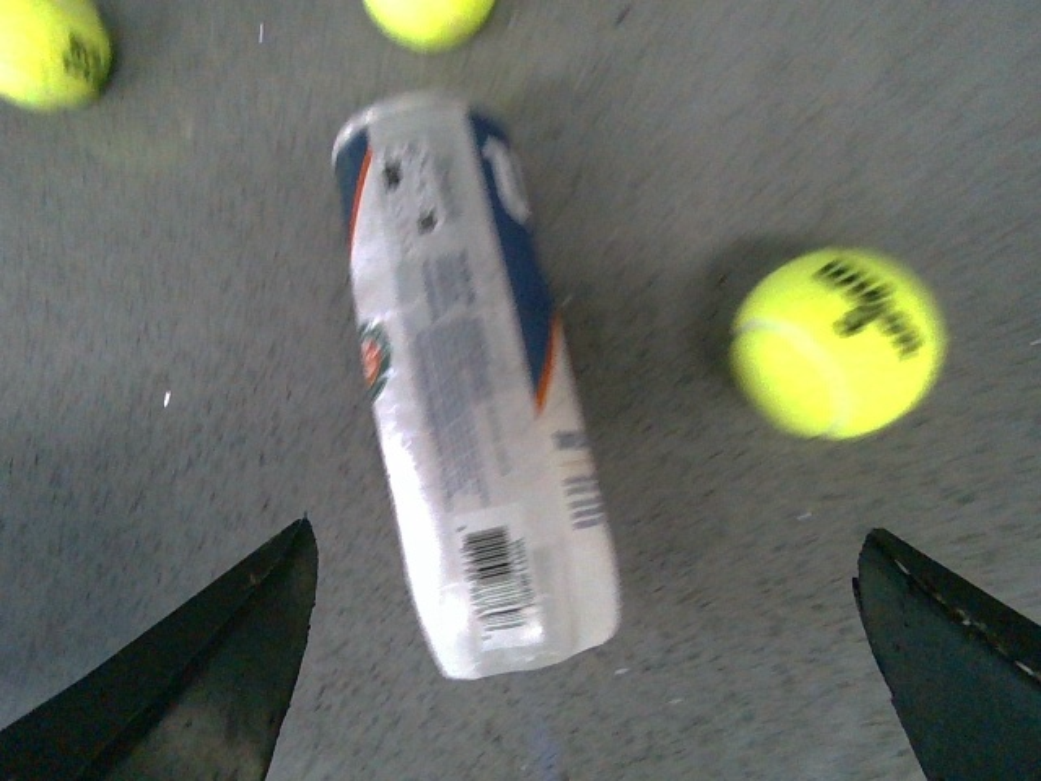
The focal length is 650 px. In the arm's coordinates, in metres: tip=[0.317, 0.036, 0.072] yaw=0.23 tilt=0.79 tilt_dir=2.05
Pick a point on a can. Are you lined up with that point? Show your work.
Can: at (508, 552)
Spot straight below the gripper: (637, 550)
Error right in the picture ≈ -0.036 m
Error up in the picture ≈ -0.002 m
Picture right, in the arm's axes = (cos(yaw), sin(yaw)) = (cos(0.23), sin(0.23)) = (0.974, 0.228)
Picture up, in the arm's axes = (-sin(yaw), cos(yaw)) = (-0.228, 0.974)
Move = error right * picture right + error up * picture up = -0.036 * (0.974, 0.228) + (-0.002) * (-0.228, 0.974) = (-0.035, -0.010) m
Goal = tip + move = (0.317, 0.036) + (-0.035, -0.010) = (0.282, 0.026) m
Length of the move = sqrt((-0.035)^2 + (-0.010)^2) = 0.036 m
Lined up (within 0.02 m)? 0.036 >= 0.02, so no
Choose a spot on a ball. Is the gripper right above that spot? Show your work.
Ball: at (840, 340)
Spot straight below the gripper: (637, 550)
Error right in the picture ≈ 0.065 m
Error up in the picture ≈ 0.061 m
Picture right, in the arm's axes = (cos(yaw), sin(yaw)) = (cos(0.23), sin(0.23)) = (0.974, 0.228)
Picture up, in the arm's axes = (-sin(yaw), cos(yaw)) = (-0.228, 0.974)
Move = error right * picture right + error up * picture up = 0.065 * (0.974, 0.228) + 0.061 * (-0.228, 0.974) = (0.049, 0.074) m
Goal = tip + move = (0.317, 0.036) + (0.049, 0.074) = (0.366, 0.110) m
Length of the move = sqrt(0.049^2 + 0.074^2) = 0.089 m
Lined up (within 0.02 m)? 0.089 >= 0.02, so no
